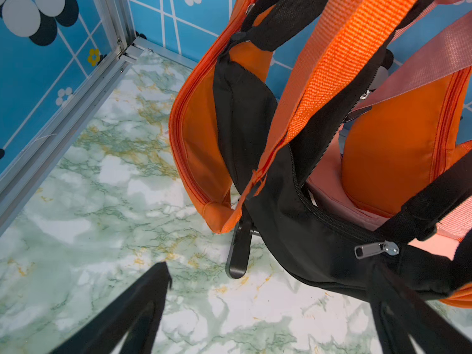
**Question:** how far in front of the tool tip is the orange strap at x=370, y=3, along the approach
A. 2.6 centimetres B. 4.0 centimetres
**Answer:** B.

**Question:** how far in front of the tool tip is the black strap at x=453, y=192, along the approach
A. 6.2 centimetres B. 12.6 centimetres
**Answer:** A.

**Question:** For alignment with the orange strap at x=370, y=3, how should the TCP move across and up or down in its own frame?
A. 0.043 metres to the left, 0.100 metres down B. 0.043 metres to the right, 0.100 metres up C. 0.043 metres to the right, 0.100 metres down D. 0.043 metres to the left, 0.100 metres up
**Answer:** B.

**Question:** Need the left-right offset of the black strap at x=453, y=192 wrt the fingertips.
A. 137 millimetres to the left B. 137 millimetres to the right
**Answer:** B.

